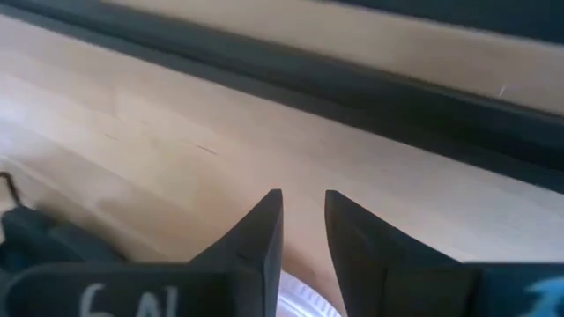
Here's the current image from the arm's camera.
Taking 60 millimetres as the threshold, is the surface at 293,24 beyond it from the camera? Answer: yes
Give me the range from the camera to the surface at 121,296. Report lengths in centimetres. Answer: 3.3
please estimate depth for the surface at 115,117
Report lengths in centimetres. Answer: 20.3
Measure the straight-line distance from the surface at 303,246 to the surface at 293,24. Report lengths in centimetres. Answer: 12.1
